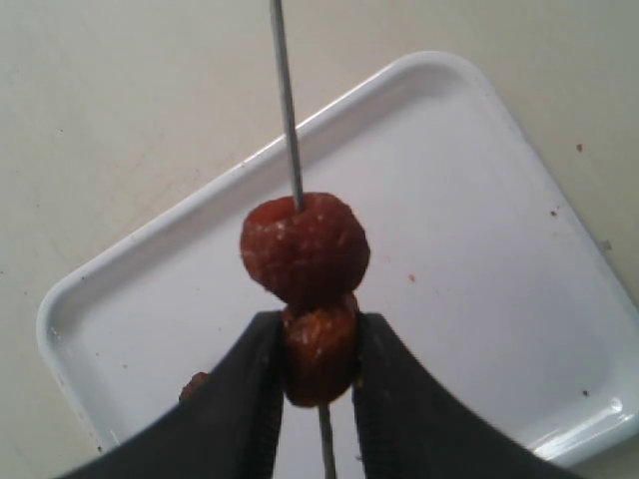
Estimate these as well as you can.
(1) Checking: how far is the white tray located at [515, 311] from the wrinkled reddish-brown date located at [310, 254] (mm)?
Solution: 160 millimetres
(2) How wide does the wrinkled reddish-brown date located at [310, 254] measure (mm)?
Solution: 26 millimetres
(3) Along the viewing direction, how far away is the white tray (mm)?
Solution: 228 millimetres
